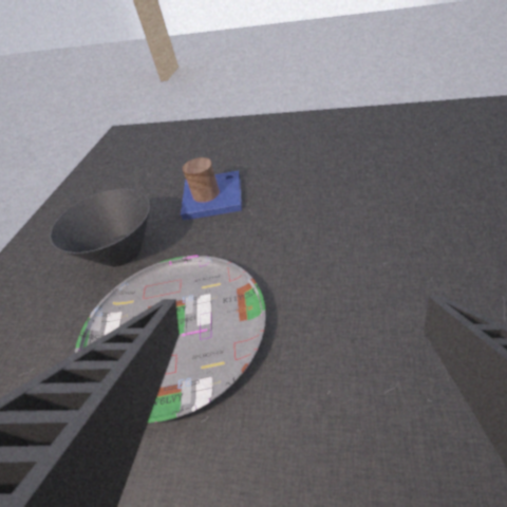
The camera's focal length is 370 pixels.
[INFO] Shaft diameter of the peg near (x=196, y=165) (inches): 1.2 inches
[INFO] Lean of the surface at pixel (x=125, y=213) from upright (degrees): 30 degrees
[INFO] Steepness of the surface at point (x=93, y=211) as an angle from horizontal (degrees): 61 degrees
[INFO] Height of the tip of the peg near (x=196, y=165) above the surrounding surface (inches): 1.5 inches
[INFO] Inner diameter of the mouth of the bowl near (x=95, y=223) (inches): 3.6 inches
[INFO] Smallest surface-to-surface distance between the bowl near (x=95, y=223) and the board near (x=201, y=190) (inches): 1.6 inches
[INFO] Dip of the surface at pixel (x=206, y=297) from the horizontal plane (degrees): 0 degrees
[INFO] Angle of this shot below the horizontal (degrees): 44 degrees
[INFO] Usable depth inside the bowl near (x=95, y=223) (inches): 1.6 inches
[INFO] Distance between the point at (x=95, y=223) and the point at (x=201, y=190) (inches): 4.5 inches
